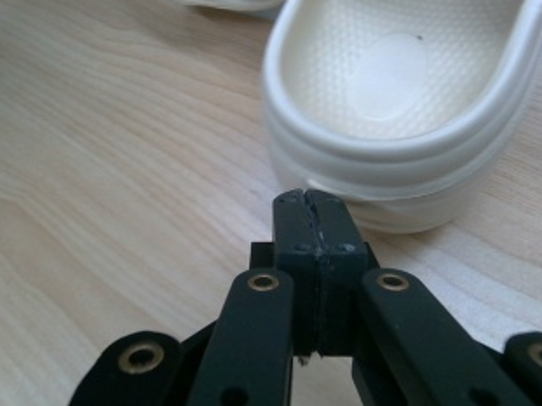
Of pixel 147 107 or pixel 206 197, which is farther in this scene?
pixel 147 107

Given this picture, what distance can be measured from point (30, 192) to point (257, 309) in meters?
0.184

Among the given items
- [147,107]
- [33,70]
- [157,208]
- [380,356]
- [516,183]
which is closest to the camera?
[380,356]

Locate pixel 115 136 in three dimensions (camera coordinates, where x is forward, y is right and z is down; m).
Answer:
(0.203, -0.083, -0.035)

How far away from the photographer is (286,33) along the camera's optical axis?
109 millimetres

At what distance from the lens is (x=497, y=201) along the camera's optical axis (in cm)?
14.9

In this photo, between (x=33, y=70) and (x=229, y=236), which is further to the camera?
(x=33, y=70)

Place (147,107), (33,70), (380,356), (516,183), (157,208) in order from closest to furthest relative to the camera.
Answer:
(380,356)
(516,183)
(157,208)
(147,107)
(33,70)

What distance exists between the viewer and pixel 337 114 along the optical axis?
0.361ft

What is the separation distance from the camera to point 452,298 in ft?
0.453

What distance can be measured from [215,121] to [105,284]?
3.68 inches

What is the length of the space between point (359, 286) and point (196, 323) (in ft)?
0.326

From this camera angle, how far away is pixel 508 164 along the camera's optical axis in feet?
0.506

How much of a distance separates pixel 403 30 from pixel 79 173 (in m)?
0.166

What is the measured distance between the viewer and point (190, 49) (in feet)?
0.717

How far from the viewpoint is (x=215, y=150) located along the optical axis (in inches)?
7.32

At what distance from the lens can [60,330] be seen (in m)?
0.164

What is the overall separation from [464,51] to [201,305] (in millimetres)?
131

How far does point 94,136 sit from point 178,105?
4.9 centimetres

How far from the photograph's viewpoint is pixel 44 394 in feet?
0.506

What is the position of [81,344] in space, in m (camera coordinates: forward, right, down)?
(0.160, -0.080, 0.059)

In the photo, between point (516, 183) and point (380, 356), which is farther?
point (516, 183)

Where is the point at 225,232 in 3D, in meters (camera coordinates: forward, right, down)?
(0.167, -0.020, 0.013)
